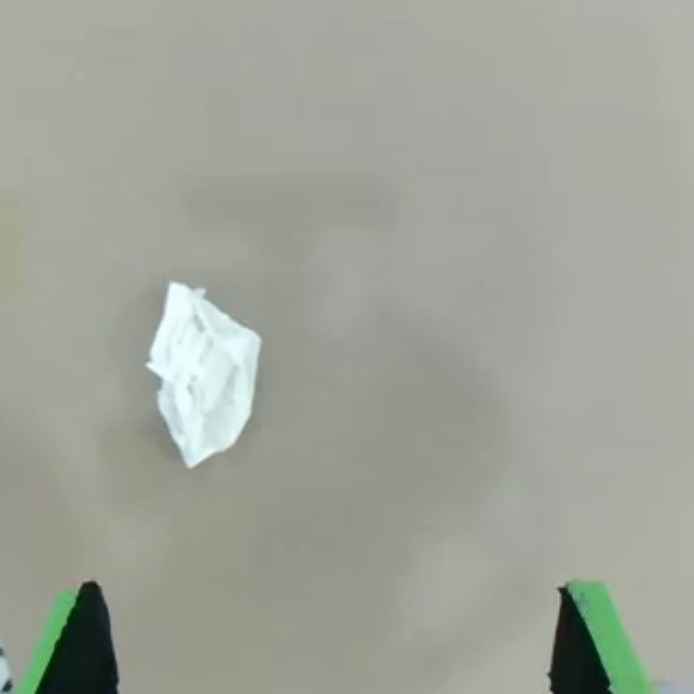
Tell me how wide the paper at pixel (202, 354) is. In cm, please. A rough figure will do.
4 centimetres

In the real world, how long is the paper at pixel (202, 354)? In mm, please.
61 millimetres

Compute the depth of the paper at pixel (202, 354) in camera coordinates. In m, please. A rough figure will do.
0.29 metres

